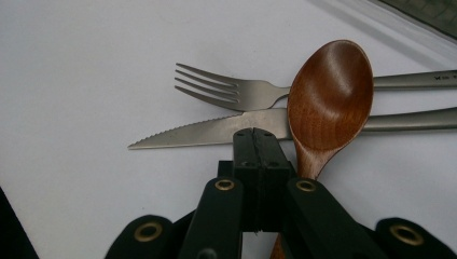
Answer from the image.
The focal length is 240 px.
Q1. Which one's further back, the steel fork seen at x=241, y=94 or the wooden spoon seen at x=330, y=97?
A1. the steel fork

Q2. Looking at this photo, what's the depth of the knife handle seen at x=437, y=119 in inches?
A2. 5.0 in.

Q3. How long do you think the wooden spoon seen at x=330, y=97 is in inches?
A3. close to 2.1 in

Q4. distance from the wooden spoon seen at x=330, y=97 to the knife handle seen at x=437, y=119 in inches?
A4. They're about 2.8 in apart.

